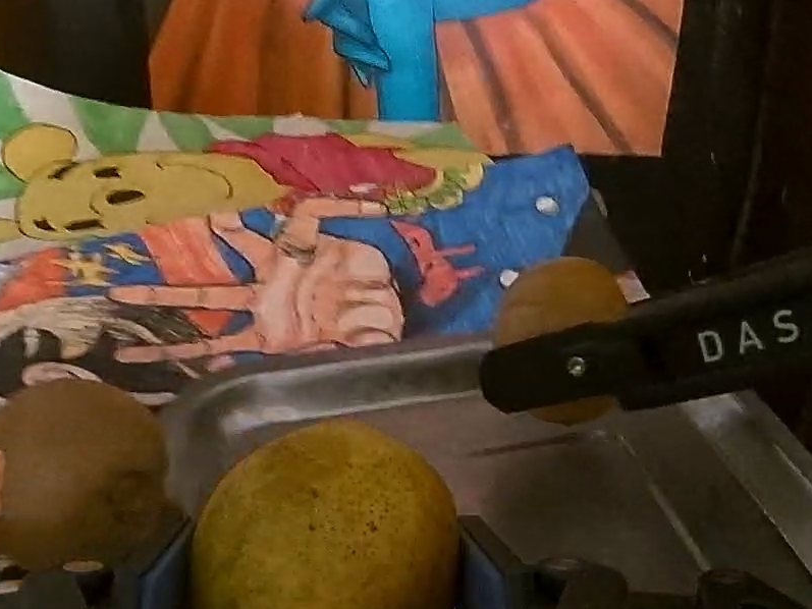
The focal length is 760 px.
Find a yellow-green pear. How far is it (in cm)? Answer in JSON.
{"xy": [327, 569], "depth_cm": 11.3}
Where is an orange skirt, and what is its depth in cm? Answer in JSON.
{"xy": [503, 69], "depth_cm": 76.1}
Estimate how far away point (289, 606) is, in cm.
11.0
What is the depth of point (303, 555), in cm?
11.4
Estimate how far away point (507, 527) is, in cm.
21.4
